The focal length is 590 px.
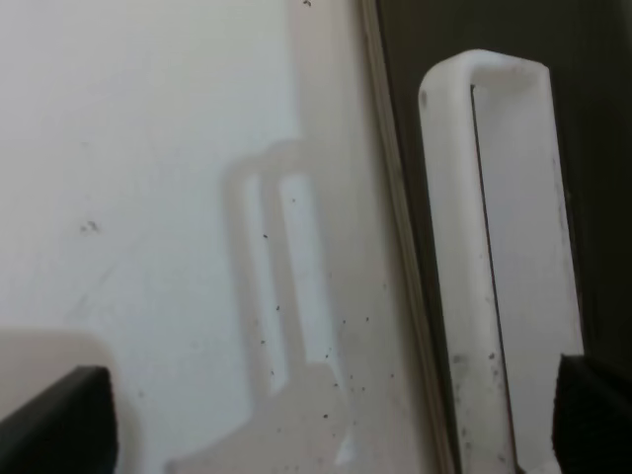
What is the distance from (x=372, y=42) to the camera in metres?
0.195

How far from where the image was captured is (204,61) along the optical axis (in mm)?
161

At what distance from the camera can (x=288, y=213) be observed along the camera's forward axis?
6.69 inches

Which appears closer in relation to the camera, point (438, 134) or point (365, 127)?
point (438, 134)

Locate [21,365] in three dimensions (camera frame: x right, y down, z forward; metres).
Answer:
(-0.062, 0.026, 0.127)

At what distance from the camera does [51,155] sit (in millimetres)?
136

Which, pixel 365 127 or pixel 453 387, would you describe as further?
pixel 365 127

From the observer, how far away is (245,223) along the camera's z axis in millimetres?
162

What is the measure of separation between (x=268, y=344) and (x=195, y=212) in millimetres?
40

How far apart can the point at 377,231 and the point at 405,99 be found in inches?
1.64

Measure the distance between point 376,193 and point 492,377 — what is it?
3.25 inches

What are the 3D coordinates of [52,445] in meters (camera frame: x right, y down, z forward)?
(-0.041, 0.032, 0.095)

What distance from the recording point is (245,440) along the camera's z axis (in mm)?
153

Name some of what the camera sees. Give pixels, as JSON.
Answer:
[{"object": "handle", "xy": [494, 268]}]

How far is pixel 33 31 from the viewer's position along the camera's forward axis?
5.42 inches

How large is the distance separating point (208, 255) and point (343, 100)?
2.71 inches

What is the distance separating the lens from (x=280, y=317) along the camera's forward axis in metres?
0.164
